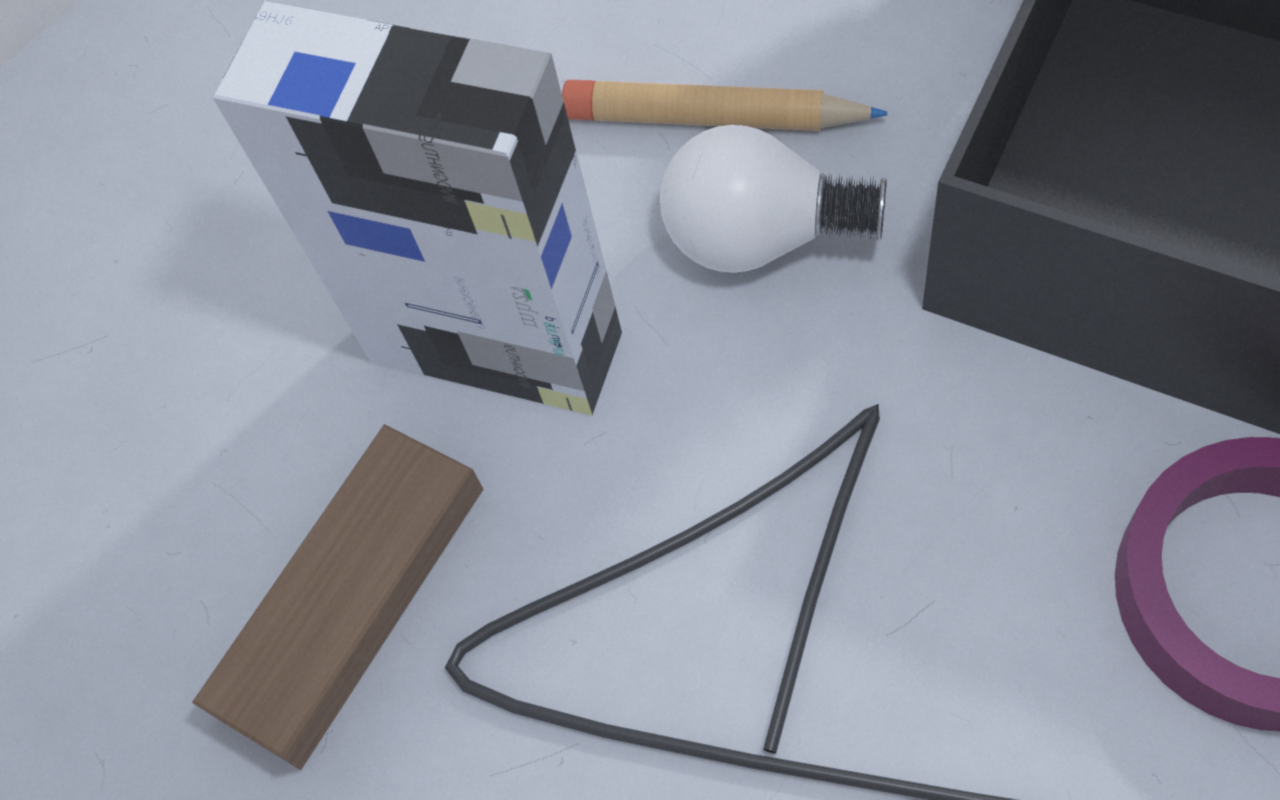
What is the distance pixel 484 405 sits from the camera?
1.895 ft

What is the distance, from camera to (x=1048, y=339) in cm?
55.1

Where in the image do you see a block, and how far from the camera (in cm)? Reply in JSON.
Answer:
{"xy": [340, 596], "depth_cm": 52.4}

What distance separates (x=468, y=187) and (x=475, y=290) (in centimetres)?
6.8

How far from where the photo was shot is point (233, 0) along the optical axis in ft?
2.264

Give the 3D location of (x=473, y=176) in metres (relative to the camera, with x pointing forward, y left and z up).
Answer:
(0.431, 0.050, 0.067)

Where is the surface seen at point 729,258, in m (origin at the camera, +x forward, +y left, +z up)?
(0.559, -0.035, 0.055)

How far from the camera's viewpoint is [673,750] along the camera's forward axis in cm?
50.4

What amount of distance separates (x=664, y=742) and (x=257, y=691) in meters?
0.145

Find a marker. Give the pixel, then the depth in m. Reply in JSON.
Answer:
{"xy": [710, 105], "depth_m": 0.612}

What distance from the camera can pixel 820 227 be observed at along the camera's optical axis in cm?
56.2

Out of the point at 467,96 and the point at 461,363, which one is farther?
the point at 461,363

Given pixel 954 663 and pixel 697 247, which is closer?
pixel 954 663

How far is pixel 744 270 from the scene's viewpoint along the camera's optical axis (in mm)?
571

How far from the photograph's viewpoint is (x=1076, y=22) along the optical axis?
625 mm

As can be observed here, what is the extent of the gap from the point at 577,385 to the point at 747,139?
0.115 metres

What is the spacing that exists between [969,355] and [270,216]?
0.305 m

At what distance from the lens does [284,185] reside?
1.556ft
